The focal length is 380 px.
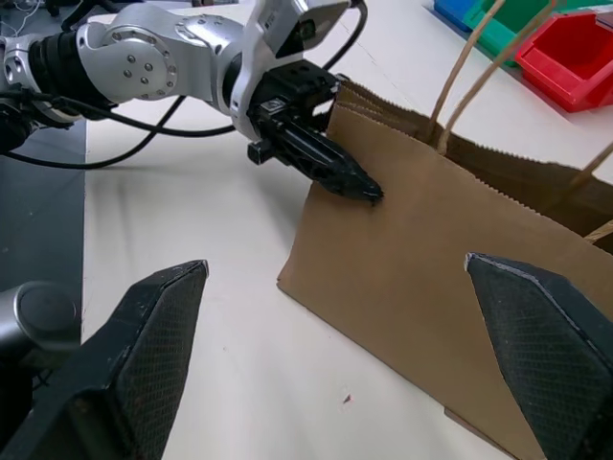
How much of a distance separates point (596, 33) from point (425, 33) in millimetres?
226

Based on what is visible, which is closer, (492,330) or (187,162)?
(492,330)

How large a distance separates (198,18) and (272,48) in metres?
0.082

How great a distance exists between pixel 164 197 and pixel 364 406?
9.18 inches

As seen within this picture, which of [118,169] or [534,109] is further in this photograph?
[534,109]

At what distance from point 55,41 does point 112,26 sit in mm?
48

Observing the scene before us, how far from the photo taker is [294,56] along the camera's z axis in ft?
0.772

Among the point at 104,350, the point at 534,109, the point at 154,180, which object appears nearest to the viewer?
the point at 104,350

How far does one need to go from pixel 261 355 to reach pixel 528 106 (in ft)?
1.609

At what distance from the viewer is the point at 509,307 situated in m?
0.083

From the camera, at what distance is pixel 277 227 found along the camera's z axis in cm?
32.0

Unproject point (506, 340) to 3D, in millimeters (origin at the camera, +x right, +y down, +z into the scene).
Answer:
(46, 25, 84)

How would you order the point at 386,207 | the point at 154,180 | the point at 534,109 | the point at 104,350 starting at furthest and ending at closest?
the point at 534,109
the point at 154,180
the point at 386,207
the point at 104,350

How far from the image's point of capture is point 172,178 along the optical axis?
34.5cm

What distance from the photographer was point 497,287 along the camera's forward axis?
8.8 cm

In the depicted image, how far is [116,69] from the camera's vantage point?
10.38 inches

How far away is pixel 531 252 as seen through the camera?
16.4 centimetres

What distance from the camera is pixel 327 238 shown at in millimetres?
241

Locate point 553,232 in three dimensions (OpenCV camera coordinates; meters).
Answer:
(0.106, 0.001, 0.157)

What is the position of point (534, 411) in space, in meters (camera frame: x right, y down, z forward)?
(0.046, 0.036, 0.073)

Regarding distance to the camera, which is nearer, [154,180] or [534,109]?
[154,180]

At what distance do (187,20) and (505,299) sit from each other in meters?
0.271

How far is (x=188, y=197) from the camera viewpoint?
33.4cm
